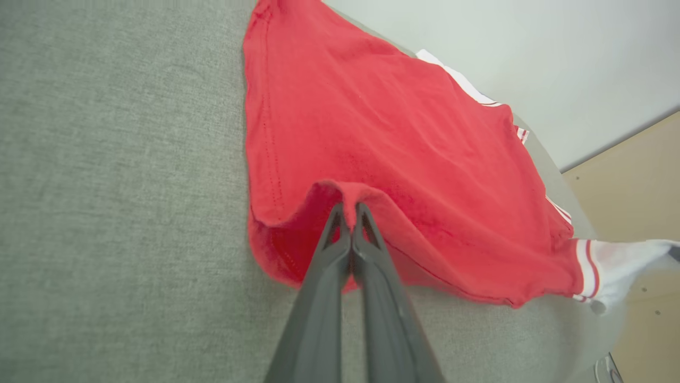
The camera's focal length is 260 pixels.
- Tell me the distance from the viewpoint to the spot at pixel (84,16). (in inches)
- Somewhere near 5.4 in.
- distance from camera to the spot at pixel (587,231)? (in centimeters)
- It's 47.9 cm away.
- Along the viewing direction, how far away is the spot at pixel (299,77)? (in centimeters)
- The depth is 20.6 cm.
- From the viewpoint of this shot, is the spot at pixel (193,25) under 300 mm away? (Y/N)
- Y
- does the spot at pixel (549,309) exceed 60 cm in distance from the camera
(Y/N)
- N
